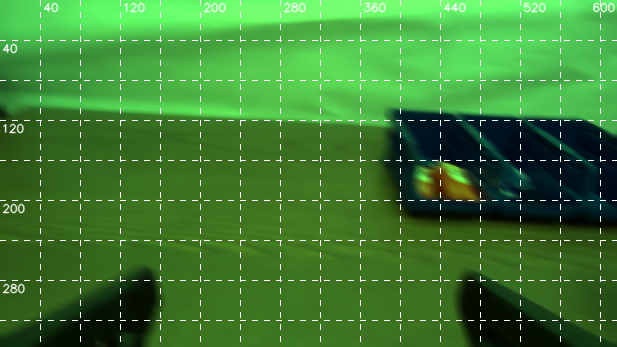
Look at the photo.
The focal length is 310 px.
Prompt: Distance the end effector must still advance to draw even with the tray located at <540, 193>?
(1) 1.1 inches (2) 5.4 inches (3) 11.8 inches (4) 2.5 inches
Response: 3

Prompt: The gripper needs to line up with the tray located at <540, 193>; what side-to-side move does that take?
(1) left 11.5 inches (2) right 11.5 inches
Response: 2

